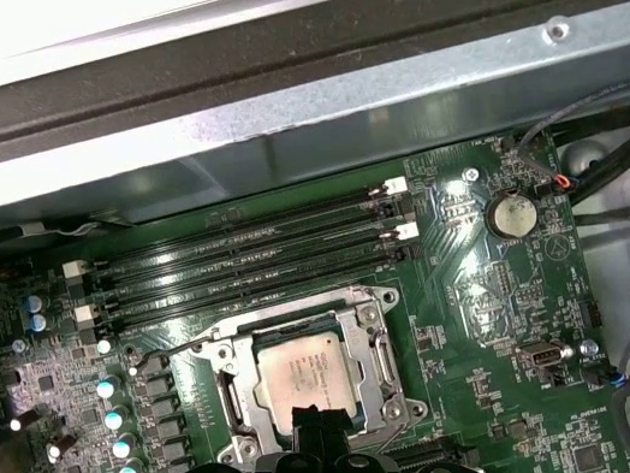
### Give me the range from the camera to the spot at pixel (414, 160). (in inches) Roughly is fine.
9 inches

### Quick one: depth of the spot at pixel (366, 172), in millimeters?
226 millimeters

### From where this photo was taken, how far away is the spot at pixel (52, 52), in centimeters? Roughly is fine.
24 centimeters

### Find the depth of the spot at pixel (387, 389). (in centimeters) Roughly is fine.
22 centimeters

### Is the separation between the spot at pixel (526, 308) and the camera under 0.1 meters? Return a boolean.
False

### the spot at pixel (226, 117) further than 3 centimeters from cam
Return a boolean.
True

